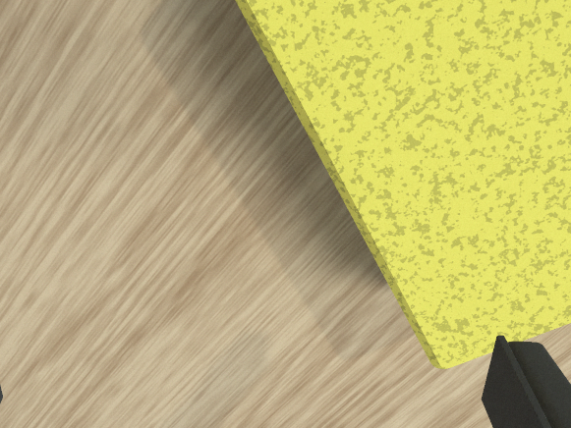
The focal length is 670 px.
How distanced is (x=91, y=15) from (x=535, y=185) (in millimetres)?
101

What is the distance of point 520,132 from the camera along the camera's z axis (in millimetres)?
130

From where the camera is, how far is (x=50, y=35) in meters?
0.149

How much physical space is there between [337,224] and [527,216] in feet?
0.167

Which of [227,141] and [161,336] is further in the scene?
[161,336]

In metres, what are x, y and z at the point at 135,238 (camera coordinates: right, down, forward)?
(-0.040, 0.006, 0.176)

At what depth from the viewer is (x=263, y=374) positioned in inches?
7.90

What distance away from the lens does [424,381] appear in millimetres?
204

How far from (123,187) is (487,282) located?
0.090 meters

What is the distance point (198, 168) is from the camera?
0.166 m

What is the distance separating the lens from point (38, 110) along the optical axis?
157 millimetres

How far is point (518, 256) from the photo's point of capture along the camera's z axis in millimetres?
144

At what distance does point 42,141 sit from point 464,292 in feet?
0.346

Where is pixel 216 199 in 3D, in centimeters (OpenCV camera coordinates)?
(-1.8, -0.4, 17.1)

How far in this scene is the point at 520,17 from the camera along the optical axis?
0.392 ft
